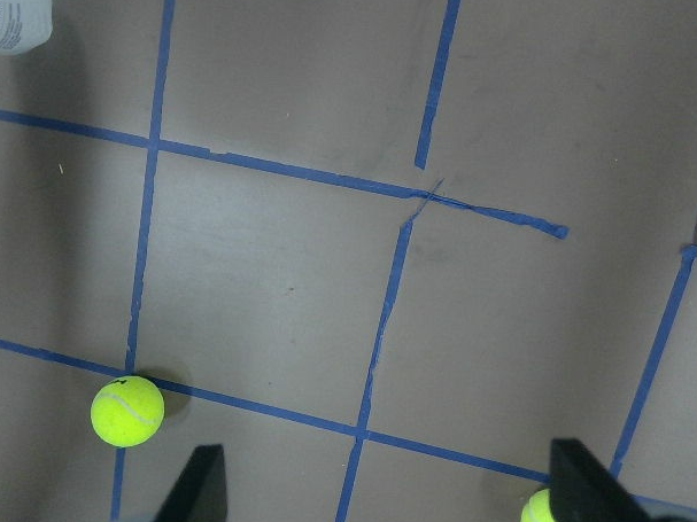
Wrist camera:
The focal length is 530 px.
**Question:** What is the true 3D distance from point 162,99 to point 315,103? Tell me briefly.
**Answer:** Estimated: 14.0 centimetres.

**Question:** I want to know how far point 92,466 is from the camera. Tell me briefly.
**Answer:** Somewhere near 55.1 centimetres.

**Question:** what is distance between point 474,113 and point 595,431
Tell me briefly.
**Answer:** Around 30.1 centimetres.

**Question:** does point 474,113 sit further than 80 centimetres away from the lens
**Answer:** No

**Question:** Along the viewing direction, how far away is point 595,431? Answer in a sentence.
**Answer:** I'd say 47.7 centimetres.

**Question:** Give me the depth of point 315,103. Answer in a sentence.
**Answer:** The camera is 46.2 centimetres from point 315,103.

